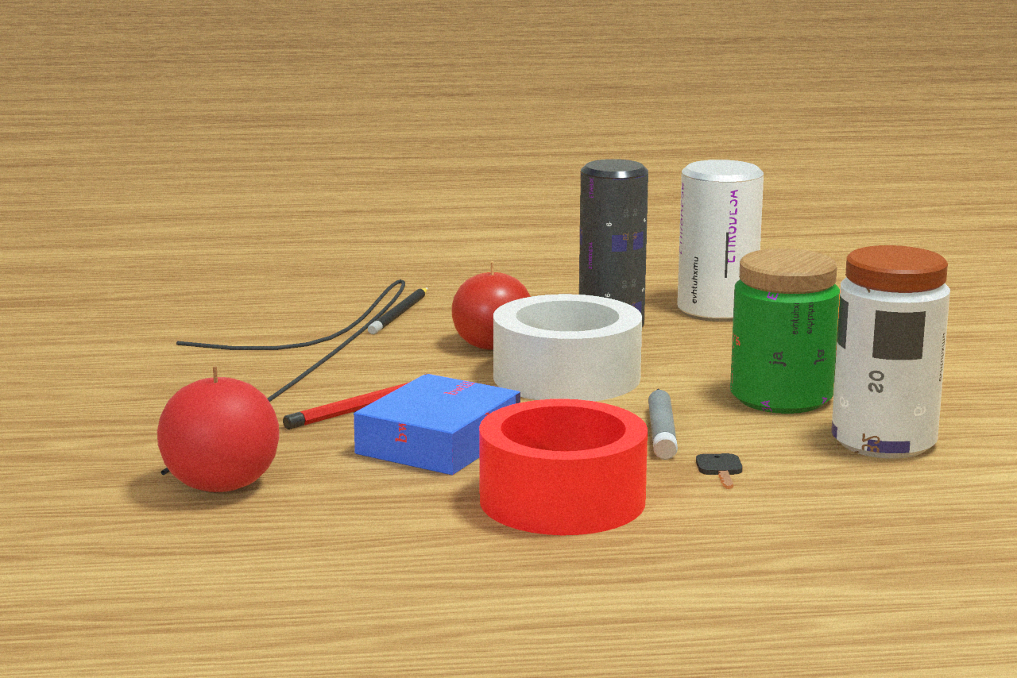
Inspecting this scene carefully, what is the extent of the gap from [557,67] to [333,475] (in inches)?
63.12

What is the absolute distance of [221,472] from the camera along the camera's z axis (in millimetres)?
1049

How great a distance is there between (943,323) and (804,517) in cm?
16.9

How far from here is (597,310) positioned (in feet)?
4.261

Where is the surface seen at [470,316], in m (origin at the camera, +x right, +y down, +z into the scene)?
(-0.029, -0.017, 1.316)

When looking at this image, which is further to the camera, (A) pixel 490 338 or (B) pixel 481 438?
(A) pixel 490 338

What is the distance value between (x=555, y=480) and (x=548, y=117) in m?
1.288

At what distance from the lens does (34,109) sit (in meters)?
2.293

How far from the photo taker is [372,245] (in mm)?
1639

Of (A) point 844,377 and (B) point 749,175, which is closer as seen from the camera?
(A) point 844,377

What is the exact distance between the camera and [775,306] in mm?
1183

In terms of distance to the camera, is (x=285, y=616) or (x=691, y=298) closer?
(x=285, y=616)

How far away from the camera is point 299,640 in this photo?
0.896m

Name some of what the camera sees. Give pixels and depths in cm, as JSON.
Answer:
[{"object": "key", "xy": [720, 466], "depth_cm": 111.1}]

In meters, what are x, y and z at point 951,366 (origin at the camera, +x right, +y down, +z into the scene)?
(0.334, 0.021, 1.308)

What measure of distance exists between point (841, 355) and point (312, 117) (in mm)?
1248

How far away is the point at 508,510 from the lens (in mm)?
1027

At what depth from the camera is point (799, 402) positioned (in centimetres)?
120.3
